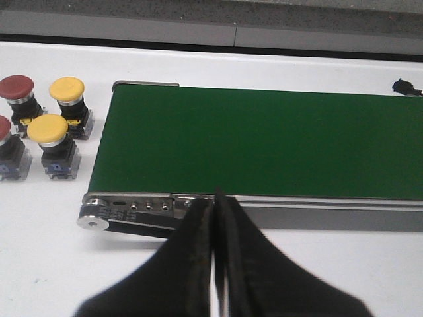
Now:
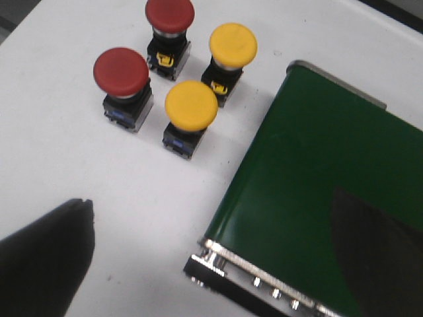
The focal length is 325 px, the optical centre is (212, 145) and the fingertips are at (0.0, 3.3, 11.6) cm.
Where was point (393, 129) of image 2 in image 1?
[186, 92]
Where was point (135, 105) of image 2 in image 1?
[11, 154]
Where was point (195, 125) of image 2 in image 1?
[56, 136]
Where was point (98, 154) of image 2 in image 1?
out of view
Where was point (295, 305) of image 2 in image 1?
[165, 207]
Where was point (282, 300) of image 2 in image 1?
[154, 208]
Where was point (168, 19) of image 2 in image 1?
[14, 89]
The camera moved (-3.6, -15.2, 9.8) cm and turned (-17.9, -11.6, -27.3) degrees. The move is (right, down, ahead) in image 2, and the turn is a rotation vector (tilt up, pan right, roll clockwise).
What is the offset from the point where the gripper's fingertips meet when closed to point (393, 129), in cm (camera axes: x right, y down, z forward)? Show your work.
In image 1: (186, 92)
Lens distortion: small
Without the rotation = (186, 92) rotated by (17.9, 11.6, 27.3) degrees = (308, -10)
Disparity in y = -10 - 129 = -139 px
Pixels from centre = -10 - 145 = -155 px
Depth = (focal length · move down - pixels from centre · move ahead) / disparity = (325 · (-15.2) - (-155) · 9.8) / (-139) = (-4940 - (-1519)) / (-139) = -3421 / (-139) = 24.6 cm
Right of the camera = (x - centre x) · depth / focal length = (393 - 212) · 24.6 / 325 = 13.7 cm
Down from the camera = (y - centre y) · depth / focal length = (129 - 145) · 24.6 / 325 = -1.2 cm
Offset = (right, down, depth) - fingertips = (13.7, -1.2, 24.6) - (0.0, 3.3, 11.6) = (13.7, -4.5, 13.0) cm
Between the fingers? no
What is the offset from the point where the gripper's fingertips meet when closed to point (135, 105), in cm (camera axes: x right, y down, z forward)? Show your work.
In image 1: (11, 154)
Lens distortion: small
Without the rotation = (11, 154) rotated by (17.9, 11.6, 27.3) degrees = (120, -21)
Disparity in y = -21 - 105 = -126 px
Pixels from centre = -21 - 145 = -166 px
Depth = (focal length · move down - pixels from centre · move ahead) / disparity = (325 · (-15.2) - (-166) · 9.8) / (-126) = (-4940 - (-1626.8)) / (-126) = -3313.2 / (-126) = 26.3 cm
Right of the camera = (x - centre x) · depth / focal length = (135 - 212) · 26.3 / 325 = -6.2 cm
Down from the camera = (y - centre y) · depth / focal length = (105 - 145) · 26.3 / 325 = -3.2 cm
Offset = (right, down, depth) - fingertips = (-6.2, -3.2, 26.3) - (0.0, 3.3, 11.6) = (-6.2, -6.5, 14.7) cm
Between the fingers? no
